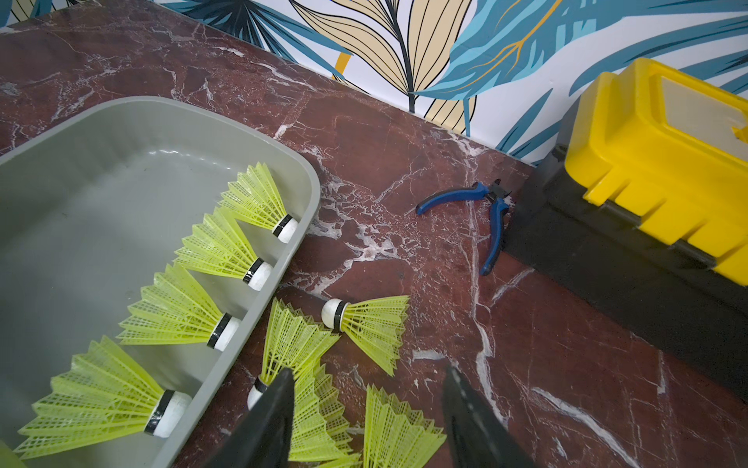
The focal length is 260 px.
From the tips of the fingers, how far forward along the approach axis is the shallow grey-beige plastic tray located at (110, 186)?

About 22cm

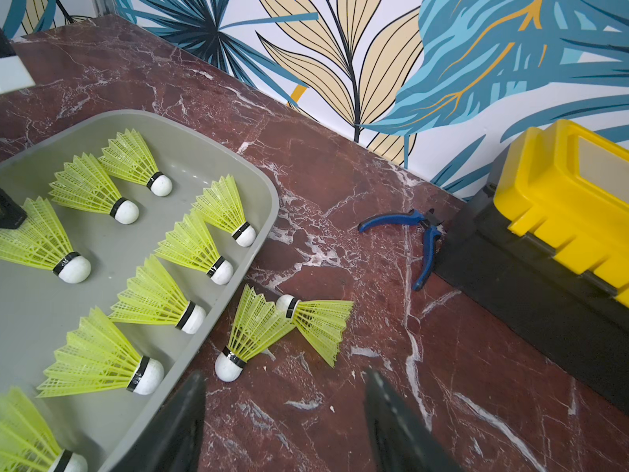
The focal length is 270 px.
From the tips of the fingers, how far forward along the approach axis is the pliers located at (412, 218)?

About 31cm

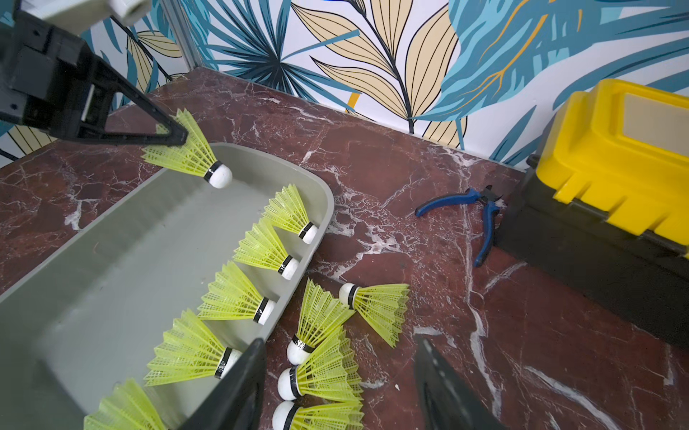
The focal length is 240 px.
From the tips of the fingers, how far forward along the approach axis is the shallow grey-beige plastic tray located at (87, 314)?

About 14cm

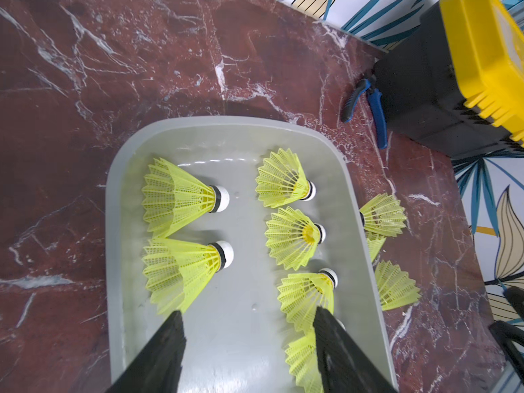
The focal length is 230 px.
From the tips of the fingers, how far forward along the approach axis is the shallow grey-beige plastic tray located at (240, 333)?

About 8cm

